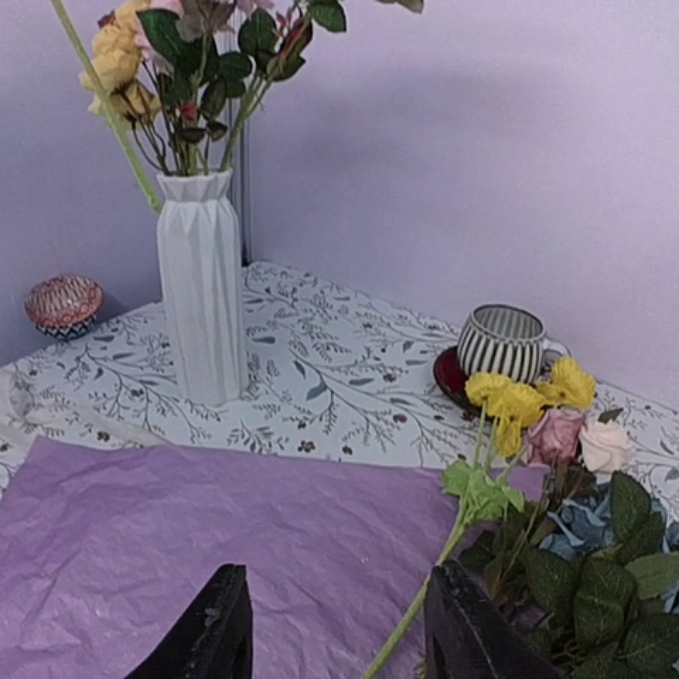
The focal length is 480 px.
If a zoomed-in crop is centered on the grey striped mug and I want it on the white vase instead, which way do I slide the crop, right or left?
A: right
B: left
B
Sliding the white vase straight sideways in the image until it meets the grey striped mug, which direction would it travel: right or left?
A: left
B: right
B
